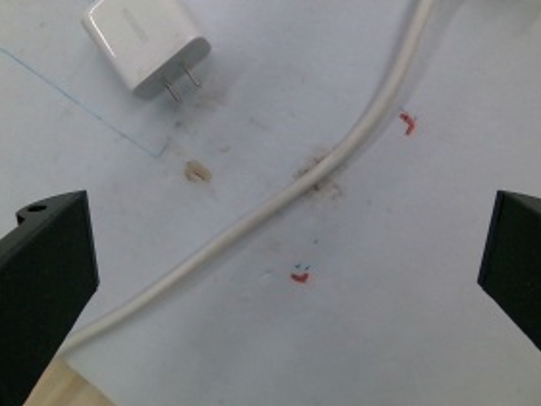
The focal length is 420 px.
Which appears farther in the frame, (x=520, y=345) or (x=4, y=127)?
(x=4, y=127)

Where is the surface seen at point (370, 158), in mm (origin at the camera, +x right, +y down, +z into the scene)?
(51, -23, 218)

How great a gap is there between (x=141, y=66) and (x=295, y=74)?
0.079 metres

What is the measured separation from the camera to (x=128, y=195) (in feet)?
0.770

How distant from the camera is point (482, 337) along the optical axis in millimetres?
217

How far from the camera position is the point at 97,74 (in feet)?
0.767

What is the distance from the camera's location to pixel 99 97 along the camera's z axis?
9.22 inches

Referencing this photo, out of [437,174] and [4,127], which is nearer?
[437,174]

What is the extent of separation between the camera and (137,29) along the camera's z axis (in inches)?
7.96

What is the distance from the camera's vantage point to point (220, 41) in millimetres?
225

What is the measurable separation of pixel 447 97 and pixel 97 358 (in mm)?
242

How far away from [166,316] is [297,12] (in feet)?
0.594

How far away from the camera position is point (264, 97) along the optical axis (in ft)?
0.732

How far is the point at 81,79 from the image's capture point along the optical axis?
0.770 ft

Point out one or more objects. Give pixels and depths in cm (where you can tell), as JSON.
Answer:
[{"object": "charger", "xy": [145, 45], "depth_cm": 20.2}, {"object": "cable", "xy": [305, 177]}]

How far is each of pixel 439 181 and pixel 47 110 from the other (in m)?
0.222

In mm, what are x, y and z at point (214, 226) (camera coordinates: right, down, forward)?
(-31, 13, 230)
